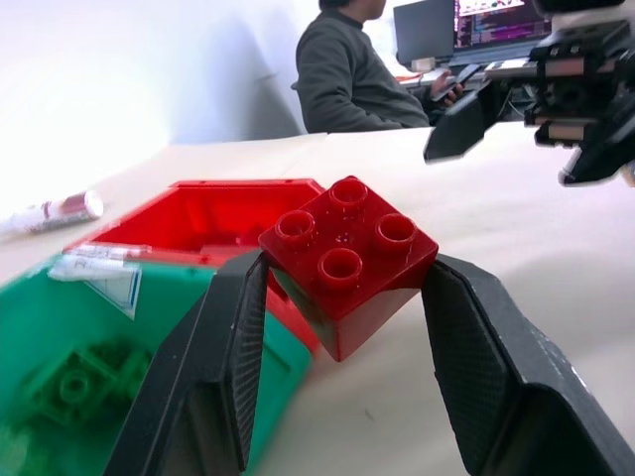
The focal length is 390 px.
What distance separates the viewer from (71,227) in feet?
1.775

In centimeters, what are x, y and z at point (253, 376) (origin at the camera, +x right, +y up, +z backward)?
(-1.2, -2.7, -7.8)

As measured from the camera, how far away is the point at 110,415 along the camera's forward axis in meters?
0.219

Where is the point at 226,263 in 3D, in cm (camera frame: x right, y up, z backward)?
(-2.0, -0.6, -9.0)

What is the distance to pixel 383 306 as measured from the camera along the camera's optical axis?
0.318 feet

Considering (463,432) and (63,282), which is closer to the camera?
(463,432)

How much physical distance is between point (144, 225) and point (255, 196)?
0.096m

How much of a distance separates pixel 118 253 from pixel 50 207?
0.426m

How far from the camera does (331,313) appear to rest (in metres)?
0.087

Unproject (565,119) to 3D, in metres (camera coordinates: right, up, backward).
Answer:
(0.145, 0.070, -0.221)

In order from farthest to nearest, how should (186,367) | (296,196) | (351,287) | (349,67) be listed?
(349,67) → (296,196) → (351,287) → (186,367)

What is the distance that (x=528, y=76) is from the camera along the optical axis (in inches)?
8.52

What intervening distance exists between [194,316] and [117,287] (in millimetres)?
205

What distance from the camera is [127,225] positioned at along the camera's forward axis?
0.307m

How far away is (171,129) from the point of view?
0.855 m

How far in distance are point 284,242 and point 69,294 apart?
218mm

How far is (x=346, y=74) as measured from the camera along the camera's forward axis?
101.5cm

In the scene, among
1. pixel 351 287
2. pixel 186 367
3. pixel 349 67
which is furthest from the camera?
pixel 349 67

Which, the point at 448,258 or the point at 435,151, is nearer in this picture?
the point at 448,258

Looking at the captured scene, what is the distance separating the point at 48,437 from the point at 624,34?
35.8 cm

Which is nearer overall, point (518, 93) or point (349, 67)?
point (518, 93)

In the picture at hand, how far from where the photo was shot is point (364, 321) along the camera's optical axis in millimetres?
97
